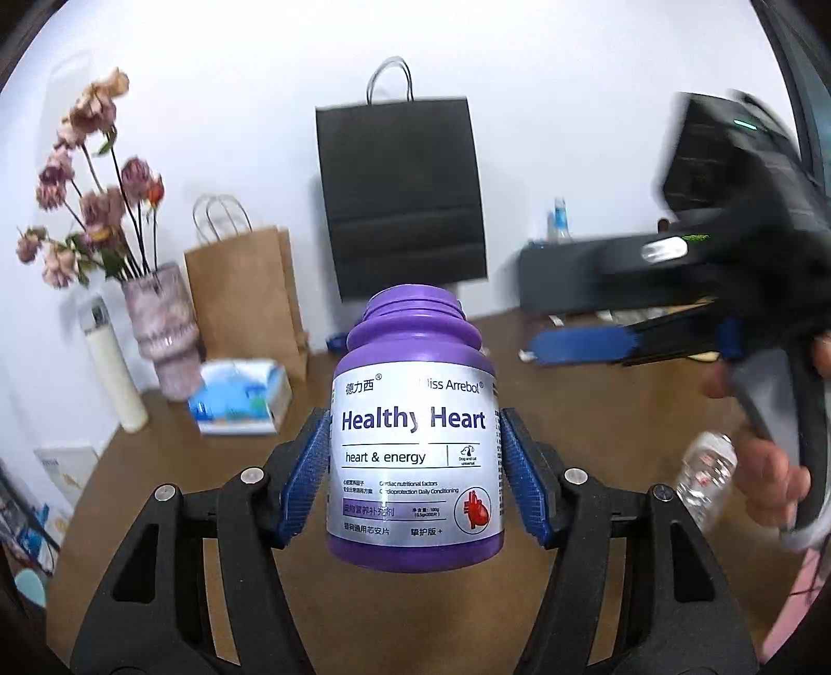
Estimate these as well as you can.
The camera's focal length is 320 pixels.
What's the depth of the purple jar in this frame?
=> About 8.1cm
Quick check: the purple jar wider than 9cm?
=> No
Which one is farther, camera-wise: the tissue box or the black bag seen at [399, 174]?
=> The black bag
